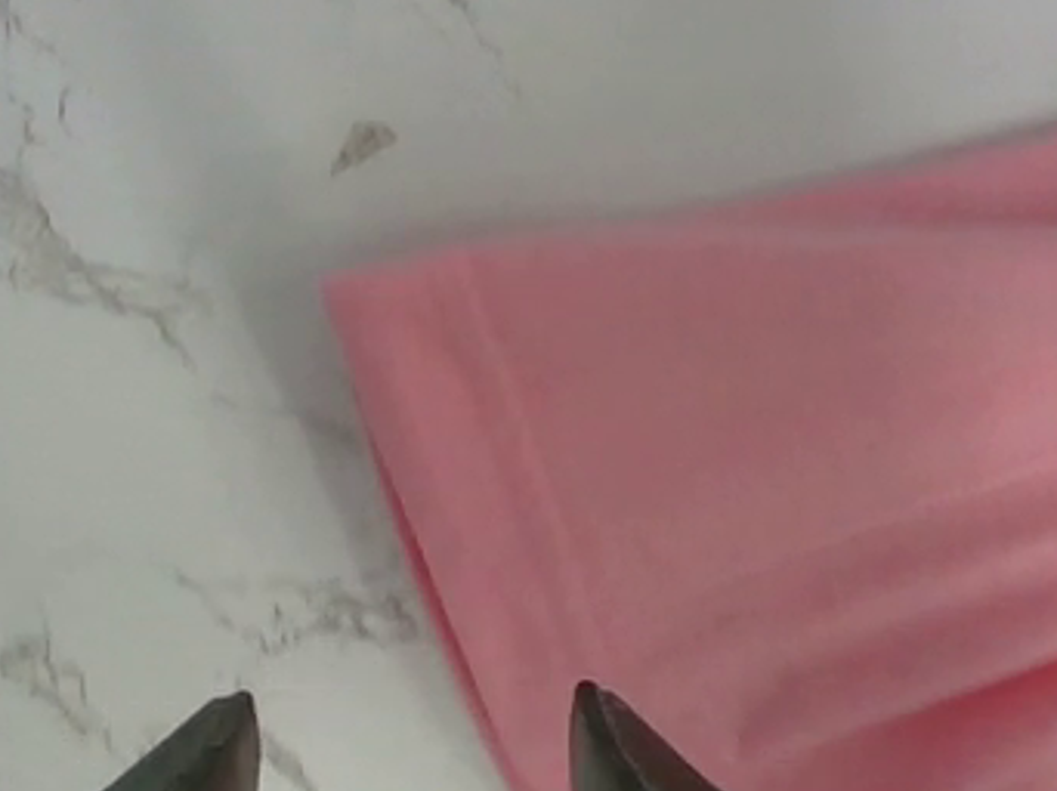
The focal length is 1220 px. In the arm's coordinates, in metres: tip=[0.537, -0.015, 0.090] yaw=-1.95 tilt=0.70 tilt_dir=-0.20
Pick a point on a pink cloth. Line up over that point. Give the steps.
Pink cloth: pixel (950, 489)
Spot straight below the gripper: (473, 605)
Offset right in the picture ≈ 0.080 m
Offset up in the picture ≈ 0.021 m
Picture right, in the arm's axes = (cos(yaw), sin(yaw)) = (cos(-1.95), sin(-1.95)) = (-0.370, -0.929)
Picture up, in the arm's axes = (-sin(yaw), cos(yaw)) = (0.929, -0.370)
Move = offset right × picture right + offset up × picture up = 0.080 × (-0.370, -0.929) + 0.021 × (0.929, -0.370) = (-0.010, -0.082) m
Target = tip + move = (0.537, -0.015) + (-0.010, -0.082) = (0.527, -0.097) m
Distance to move = √((-0.010)² + (-0.082)²) = 0.083 m
Already lined up (within 0.02 m)? 0.083 ≥ 0.02, so no
